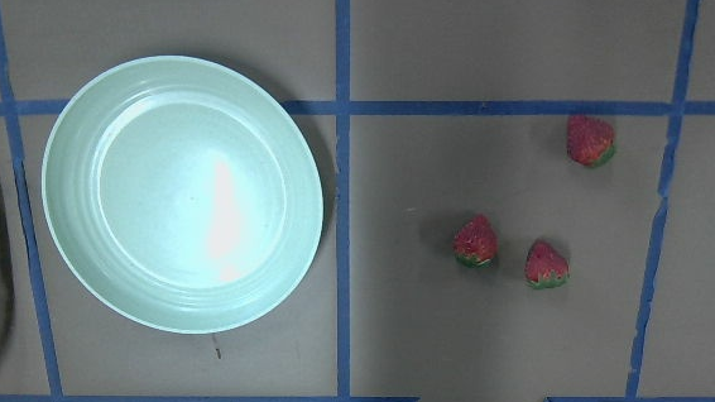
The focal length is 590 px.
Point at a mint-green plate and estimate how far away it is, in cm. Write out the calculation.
Position in the image: (182, 190)
Endpoints: (43, 194), (321, 194)
Size in pixels = 321 - 43 = 278 px
True size ≈ 19.5 cm
Distance from the camera = focal length · true size / size in pixels = 590 · 19.5 / 278 = 41.4 cm
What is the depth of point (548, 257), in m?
0.43
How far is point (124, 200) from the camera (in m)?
0.43
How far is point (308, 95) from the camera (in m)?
0.41
